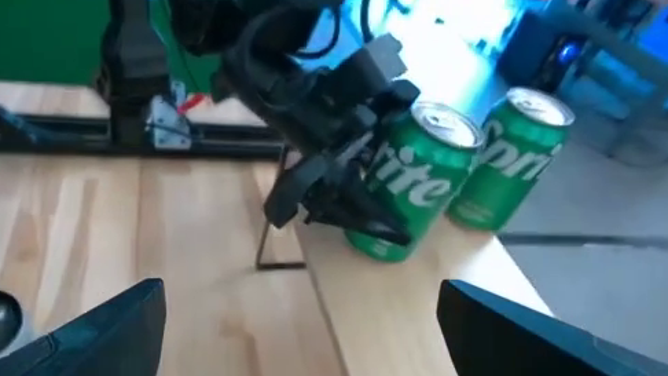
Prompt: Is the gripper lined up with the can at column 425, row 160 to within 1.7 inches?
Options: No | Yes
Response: No

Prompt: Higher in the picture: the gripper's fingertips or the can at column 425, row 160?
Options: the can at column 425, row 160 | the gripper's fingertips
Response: the can at column 425, row 160

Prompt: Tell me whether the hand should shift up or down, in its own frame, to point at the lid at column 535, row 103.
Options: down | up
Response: up

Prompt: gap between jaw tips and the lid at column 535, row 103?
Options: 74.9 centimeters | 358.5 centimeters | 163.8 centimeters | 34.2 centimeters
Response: 34.2 centimeters

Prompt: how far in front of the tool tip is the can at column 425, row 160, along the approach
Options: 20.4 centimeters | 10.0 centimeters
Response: 20.4 centimeters

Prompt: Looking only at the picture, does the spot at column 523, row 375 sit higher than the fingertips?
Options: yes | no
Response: no

